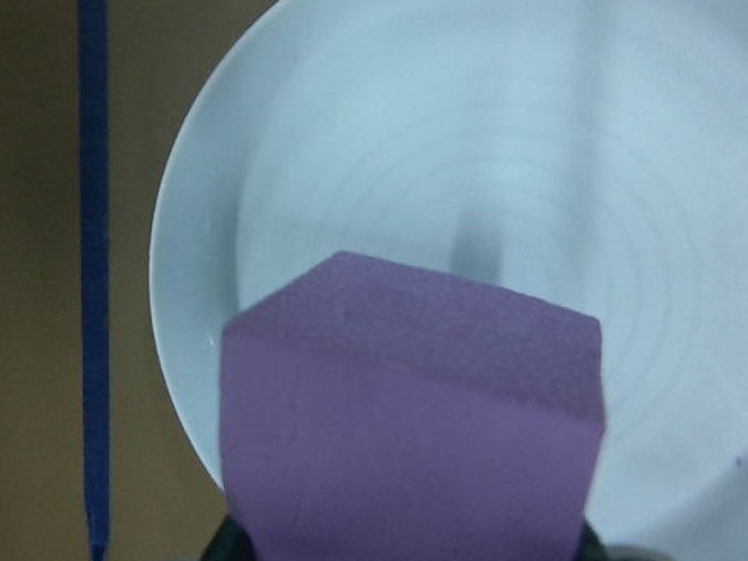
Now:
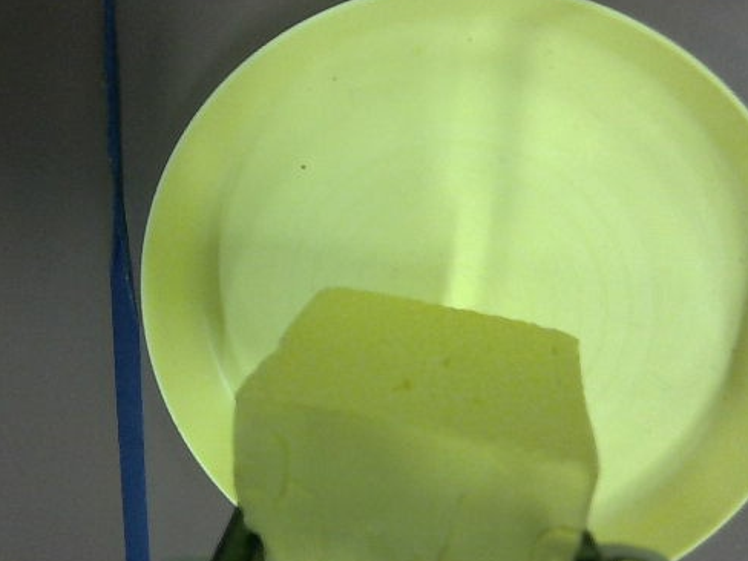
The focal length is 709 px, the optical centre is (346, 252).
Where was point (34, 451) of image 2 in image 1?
out of view
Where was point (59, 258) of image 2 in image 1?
out of view
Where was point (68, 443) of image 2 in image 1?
out of view
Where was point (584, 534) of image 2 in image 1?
on the gripper
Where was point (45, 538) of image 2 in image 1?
out of view
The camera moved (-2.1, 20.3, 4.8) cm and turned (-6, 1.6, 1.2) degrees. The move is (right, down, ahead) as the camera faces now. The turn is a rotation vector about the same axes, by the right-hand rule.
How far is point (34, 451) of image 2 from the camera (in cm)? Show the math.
Same point in image 1: out of view, so can't triangulate
Depth ≈ 29.7 cm
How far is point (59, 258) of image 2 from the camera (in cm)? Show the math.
Same point in image 1: out of view, so can't triangulate
Depth ≈ 27.0 cm
